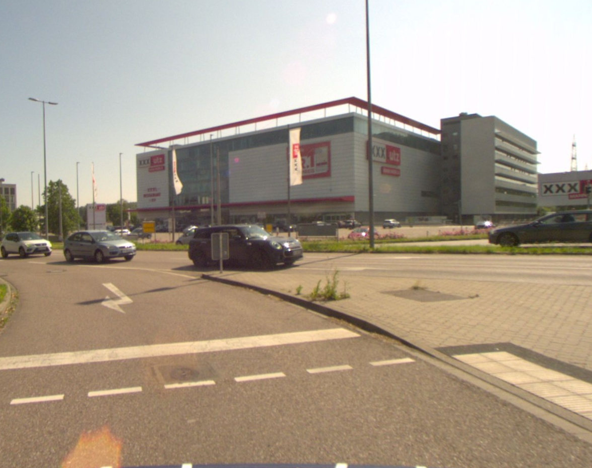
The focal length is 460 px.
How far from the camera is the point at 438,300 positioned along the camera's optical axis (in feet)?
29.2

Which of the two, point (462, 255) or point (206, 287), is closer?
point (206, 287)

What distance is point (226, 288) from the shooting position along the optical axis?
11.3 m

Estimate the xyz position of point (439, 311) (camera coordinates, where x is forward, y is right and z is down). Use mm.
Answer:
(7862, 2077, 1210)

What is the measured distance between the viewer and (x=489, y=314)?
7.77 m

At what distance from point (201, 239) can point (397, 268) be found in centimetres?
651

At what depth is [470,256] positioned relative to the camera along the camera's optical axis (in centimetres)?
1669

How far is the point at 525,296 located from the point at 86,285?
10.6 metres

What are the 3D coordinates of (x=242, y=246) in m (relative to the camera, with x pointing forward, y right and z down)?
(15.04, -1.92, 0.40)

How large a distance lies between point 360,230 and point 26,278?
3624cm

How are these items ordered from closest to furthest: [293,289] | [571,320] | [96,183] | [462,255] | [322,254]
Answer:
[571,320], [293,289], [462,255], [322,254], [96,183]

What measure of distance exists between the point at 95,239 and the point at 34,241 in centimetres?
752

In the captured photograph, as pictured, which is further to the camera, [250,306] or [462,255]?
[462,255]

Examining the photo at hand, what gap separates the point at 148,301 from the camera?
31.8 ft

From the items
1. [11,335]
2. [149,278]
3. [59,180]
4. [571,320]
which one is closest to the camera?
[11,335]

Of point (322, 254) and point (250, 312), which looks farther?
point (322, 254)

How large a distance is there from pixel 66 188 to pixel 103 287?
209ft

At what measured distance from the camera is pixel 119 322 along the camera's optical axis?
764 cm

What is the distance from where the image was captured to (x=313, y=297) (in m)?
9.33

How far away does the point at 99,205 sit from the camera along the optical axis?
61.9 m

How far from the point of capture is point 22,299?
10.1 metres

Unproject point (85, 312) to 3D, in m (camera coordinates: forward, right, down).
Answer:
(8.46, -4.26, 1.60)

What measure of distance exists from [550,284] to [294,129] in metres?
33.7
